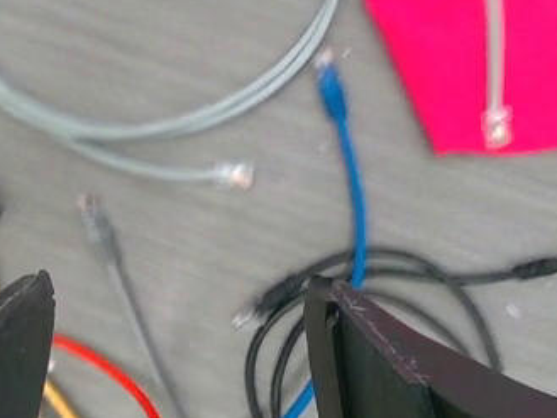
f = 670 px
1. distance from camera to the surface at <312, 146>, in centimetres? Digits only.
40.9
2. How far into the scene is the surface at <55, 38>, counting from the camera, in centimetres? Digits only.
41.2
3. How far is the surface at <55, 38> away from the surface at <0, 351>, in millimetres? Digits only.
349
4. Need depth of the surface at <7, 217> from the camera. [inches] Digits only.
15.1
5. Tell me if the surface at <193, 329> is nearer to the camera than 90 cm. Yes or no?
Yes.
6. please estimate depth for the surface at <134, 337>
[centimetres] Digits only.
37.5
